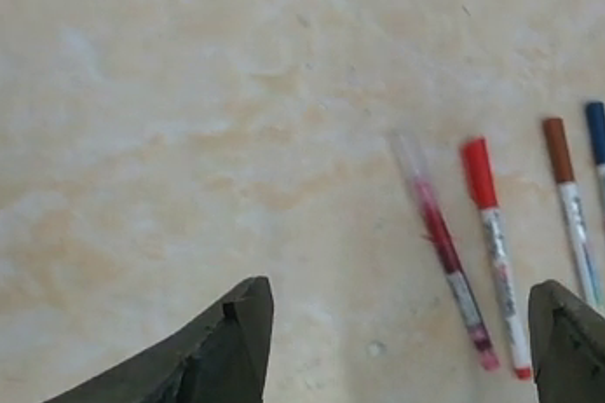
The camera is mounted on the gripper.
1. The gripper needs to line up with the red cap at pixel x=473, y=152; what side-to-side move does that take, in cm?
right: 3.9
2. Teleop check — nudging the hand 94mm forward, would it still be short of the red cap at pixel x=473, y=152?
Yep
